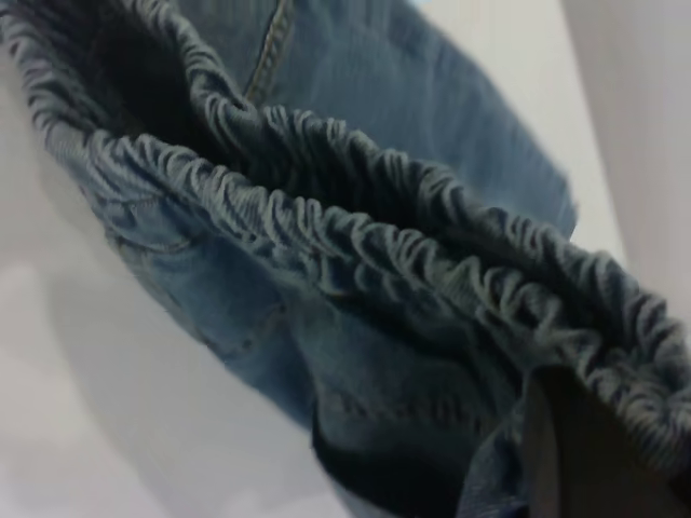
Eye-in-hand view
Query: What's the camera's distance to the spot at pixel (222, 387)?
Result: approx. 30.2 centimetres
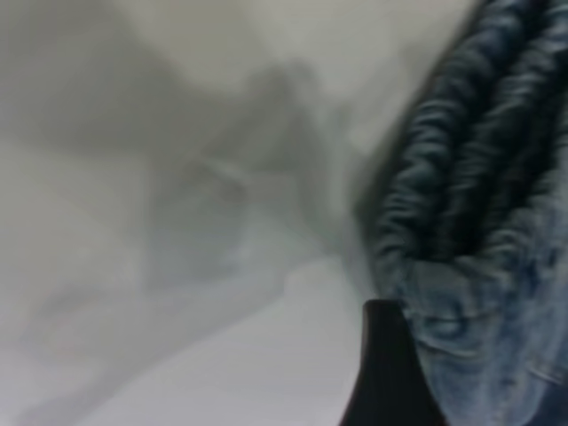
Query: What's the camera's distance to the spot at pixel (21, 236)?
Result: approx. 8.6 centimetres
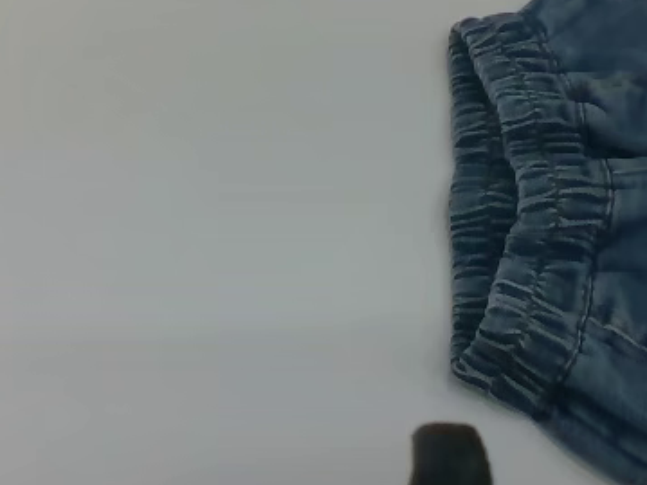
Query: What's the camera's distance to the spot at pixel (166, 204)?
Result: approx. 55.0 centimetres
